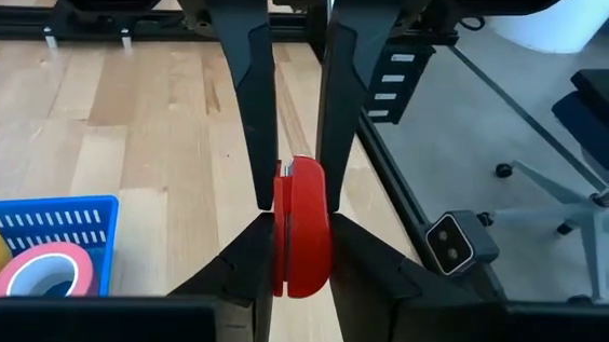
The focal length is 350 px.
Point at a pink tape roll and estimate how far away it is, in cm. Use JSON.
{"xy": [55, 262], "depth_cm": 24.6}
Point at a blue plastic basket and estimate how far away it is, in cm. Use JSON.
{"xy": [34, 222], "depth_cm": 27.6}
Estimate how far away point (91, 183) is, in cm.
35.5
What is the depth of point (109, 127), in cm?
41.4
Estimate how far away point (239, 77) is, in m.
0.10
